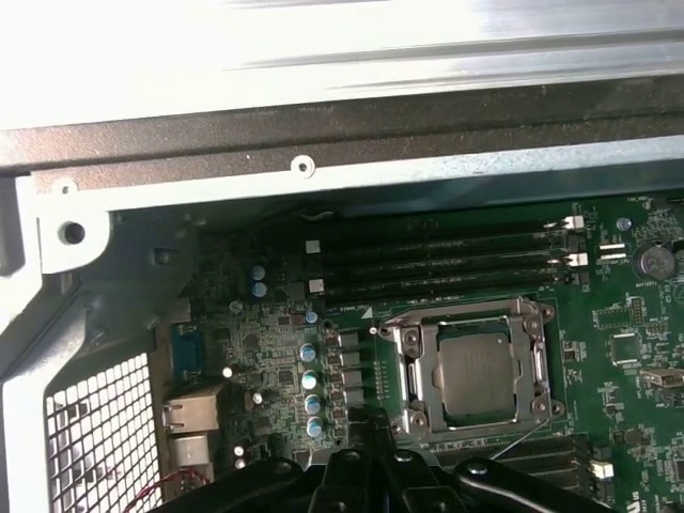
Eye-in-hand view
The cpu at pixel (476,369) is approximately 4 cm in width.
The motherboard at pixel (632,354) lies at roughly 24 cm from the camera.
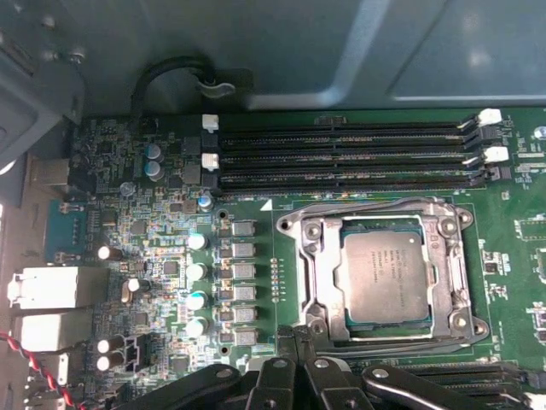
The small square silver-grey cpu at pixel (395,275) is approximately 4 cm in width.
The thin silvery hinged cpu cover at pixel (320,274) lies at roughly 16 cm from the camera.
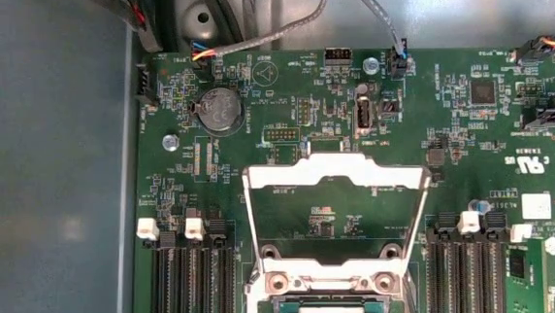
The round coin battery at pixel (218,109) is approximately 2 cm in width.
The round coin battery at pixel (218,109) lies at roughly 17 cm from the camera.
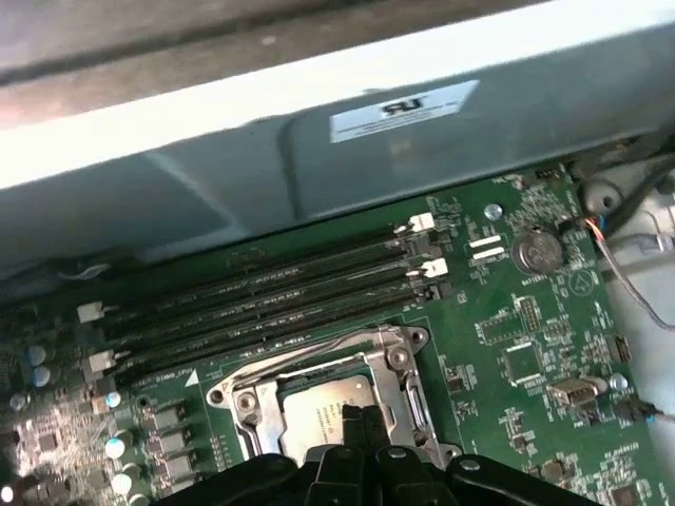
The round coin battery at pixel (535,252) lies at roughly 19 cm from the camera.
